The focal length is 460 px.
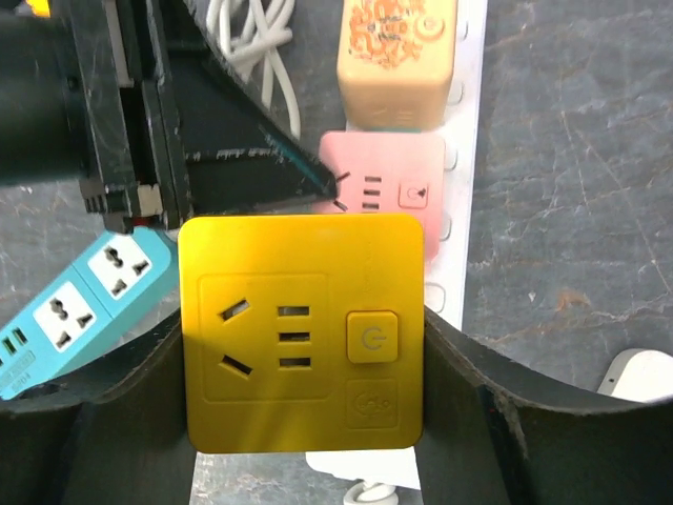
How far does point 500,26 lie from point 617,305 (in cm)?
19.6

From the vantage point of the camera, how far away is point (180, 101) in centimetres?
16.0

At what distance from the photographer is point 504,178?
29.6 cm

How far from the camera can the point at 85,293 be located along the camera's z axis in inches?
11.05

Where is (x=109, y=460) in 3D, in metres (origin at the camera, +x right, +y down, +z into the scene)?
(-0.036, 0.033, 0.070)

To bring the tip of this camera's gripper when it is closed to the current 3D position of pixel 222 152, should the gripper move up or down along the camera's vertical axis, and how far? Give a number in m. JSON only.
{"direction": "up", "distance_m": 0.056}

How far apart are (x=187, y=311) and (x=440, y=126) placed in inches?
8.29

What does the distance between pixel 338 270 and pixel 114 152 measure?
8.0 centimetres

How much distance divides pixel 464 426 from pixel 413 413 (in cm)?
2.8

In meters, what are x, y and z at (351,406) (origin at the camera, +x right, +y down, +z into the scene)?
(0.004, 0.038, 0.112)

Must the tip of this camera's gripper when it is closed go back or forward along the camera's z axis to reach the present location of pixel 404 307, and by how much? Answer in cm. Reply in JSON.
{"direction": "back", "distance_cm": 3.8}

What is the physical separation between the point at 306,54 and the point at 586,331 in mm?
258

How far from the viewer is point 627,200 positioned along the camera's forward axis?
28.7cm

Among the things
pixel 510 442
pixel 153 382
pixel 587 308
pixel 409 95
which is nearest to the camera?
pixel 510 442

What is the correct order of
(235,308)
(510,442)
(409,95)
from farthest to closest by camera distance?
(409,95)
(235,308)
(510,442)

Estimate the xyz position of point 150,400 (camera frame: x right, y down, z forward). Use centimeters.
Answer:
(-3.7, 2.9, 8.7)

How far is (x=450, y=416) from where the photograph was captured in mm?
95

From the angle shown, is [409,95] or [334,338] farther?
[409,95]

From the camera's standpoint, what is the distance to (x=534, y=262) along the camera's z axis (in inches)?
11.27

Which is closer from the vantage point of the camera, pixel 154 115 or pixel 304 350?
pixel 304 350

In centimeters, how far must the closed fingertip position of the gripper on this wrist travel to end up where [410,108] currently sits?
14.2

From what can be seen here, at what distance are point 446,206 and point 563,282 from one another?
0.290ft

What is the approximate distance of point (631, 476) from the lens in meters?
0.048

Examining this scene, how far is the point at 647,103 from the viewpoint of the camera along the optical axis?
295 millimetres

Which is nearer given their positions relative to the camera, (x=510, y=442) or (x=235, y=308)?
(x=510, y=442)

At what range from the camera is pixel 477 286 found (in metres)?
0.287

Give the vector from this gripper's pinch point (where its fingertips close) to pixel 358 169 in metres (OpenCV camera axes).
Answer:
(0.020, -0.056, 0.065)
